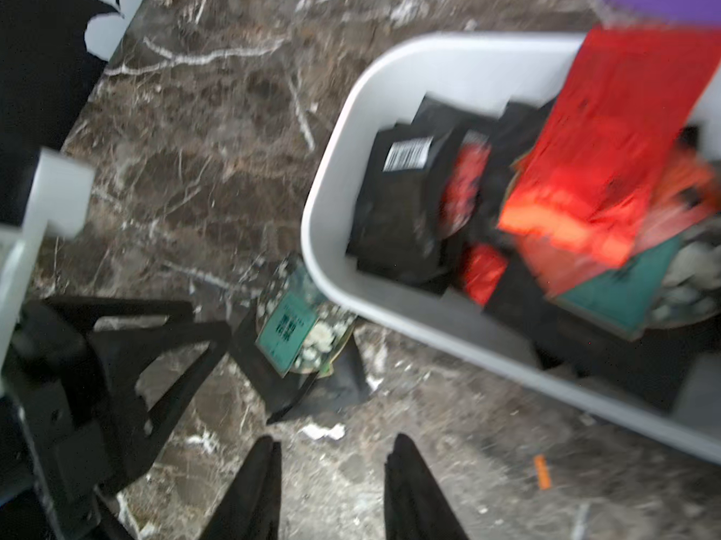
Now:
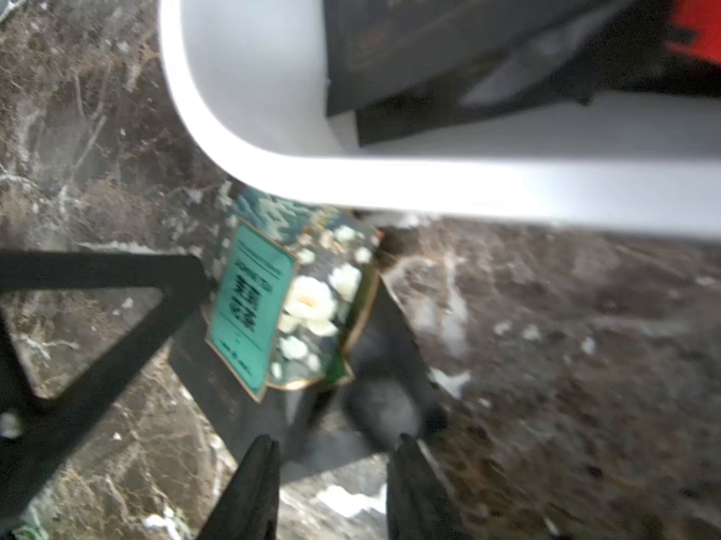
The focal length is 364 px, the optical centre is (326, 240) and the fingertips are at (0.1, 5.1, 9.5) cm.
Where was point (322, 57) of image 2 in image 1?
[349, 231]
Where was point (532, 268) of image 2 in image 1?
[413, 343]
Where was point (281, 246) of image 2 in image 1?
[311, 306]
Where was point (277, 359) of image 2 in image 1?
[298, 358]
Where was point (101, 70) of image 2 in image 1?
[202, 158]
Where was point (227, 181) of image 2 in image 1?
[285, 261]
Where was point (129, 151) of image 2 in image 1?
[216, 217]
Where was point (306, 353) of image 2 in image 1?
[314, 358]
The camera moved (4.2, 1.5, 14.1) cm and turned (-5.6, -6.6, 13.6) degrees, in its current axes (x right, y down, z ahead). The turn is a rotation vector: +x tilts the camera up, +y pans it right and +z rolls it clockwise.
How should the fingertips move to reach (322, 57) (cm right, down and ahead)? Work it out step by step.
In image 1: (349, 231)
Lens distortion: small
With the camera's turn undone = (349, 231) rotated by (5.6, 6.6, -13.6) degrees = (384, 185)
Disparity in y = 185 - 57 = 128 px
Pixels from centre = 185 - 240 = -55 px
Depth = (focal length × move down - pixels from centre × move ahead) / disparity = (364 × 1.5 - (-55) × 14.1) / 128 = (546 - (-775.5)) / 128 = 1321.5 / 128 = 10.3 cm
Right of the camera ≈ -0.1 cm
Down from the camera ≈ -4.8 cm
Offset = (right, down, depth) - fingertips = (-0.1, -4.8, 10.3) - (0.1, 5.1, 9.5) = (-0.2, -9.9, 0.8) cm
Would the fingertips close on that exact spot? no
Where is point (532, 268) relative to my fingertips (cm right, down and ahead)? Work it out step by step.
In image 1: (413, 343)
Lens distortion: small
With the camera's turn undone = (413, 343) rotated by (5.6, 6.6, -13.6) degrees = (475, 280)
Disparity in x = 475 - 532 = -57 px
Pixels from centre = 475 - 326 = 149 px
Depth = (focal length × move right - pixels from centre × move ahead) / disparity = (364 × 4.2 - 149 × 14.1) / (-57) = (1528.8 - 2100.9) / (-57) = -572.1 / (-57) = 10.0 cm
Right of the camera = (x - centre x) × depth / focal length = (532 - 326) × 10.0 / 364 = 5.7 cm
Down from the camera = (y - centre y) × depth / focal length = (268 - 240) × 10.0 / 364 = 0.8 cm
Offset = (right, down, depth) - fingertips = (5.7, 0.8, 10.0) - (0.1, 5.1, 9.5) = (5.6, -4.3, 0.5) cm
Would the fingertips close on that exact spot? no
